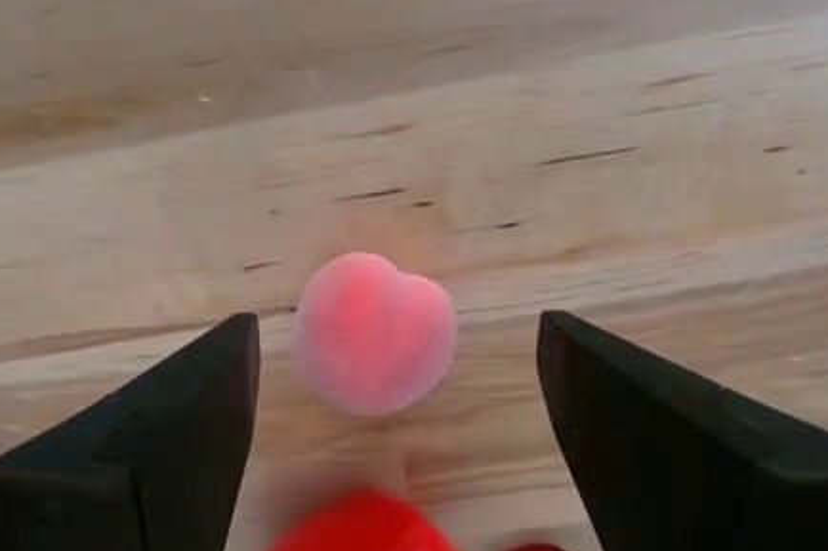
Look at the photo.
you're the gripper. is the pink fruit seen at (376, 313) less than 1.9 inches from your fingertips?
yes

